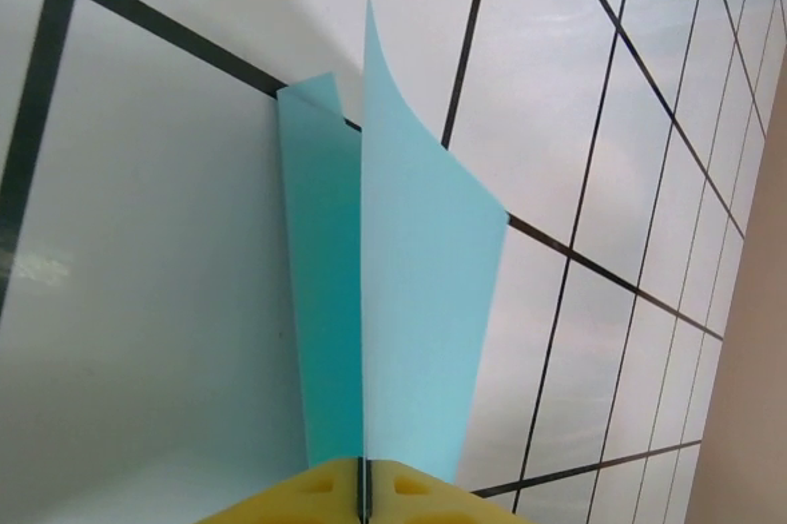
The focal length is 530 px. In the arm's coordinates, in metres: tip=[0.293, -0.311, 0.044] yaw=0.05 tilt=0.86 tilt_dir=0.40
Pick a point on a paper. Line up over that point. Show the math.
Paper: at (402, 277)
Where the gripper would land: (250, 427)
Offset right in the picture ~ 0.047 m
Offset up in the picture ~ 0.028 m
Picture right, in the arm's axes = (cos(yaw), sin(yaw)) = (cos(0.05), sin(0.05)) = (0.999, 0.050)
Picture up, in the arm's axes = (-sin(yaw), cos(yaw)) = (-0.050, 0.999)
Move = offset right * picture right + offset up * picture up = 0.047 * (0.999, 0.050) + 0.028 * (-0.050, 0.999) = (0.046, 0.030) m
Target = tip + move = (0.293, -0.311) + (0.046, 0.030) = (0.339, -0.281) m
Distance to move = sqrt(0.046**2 + 0.030**2) = 0.055 m
Lined up already (within 0.02 m)? 0.055 >= 0.02, so no
